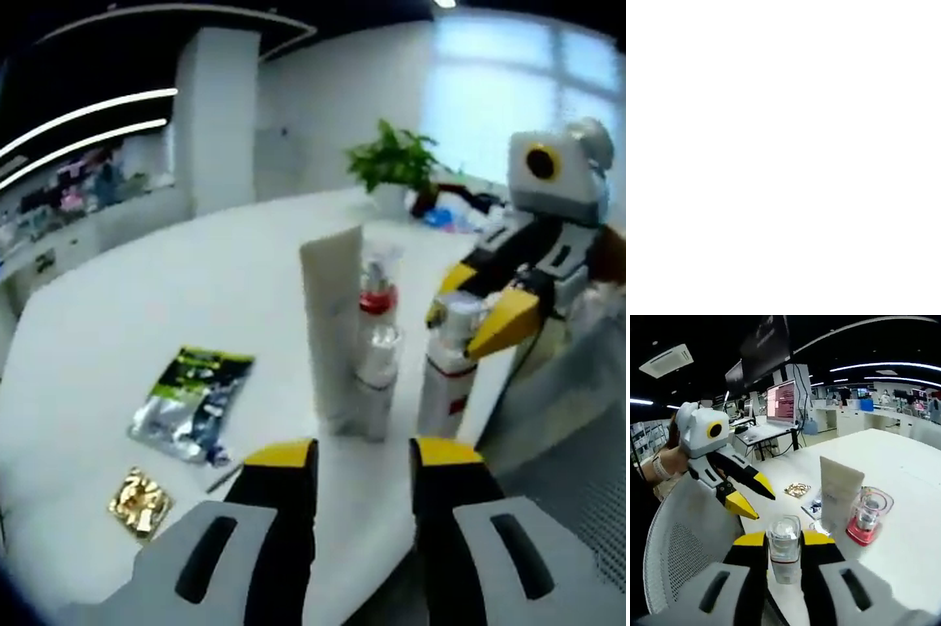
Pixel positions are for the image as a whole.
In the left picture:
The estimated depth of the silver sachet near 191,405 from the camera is 27.8 cm.
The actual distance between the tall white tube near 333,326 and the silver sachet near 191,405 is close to 20.3 cm.
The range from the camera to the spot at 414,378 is 30.4 cm.
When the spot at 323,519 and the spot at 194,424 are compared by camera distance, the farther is the spot at 194,424.
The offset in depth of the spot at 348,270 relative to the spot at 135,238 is -83.7 cm.
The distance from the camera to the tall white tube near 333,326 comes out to 17.9 cm.
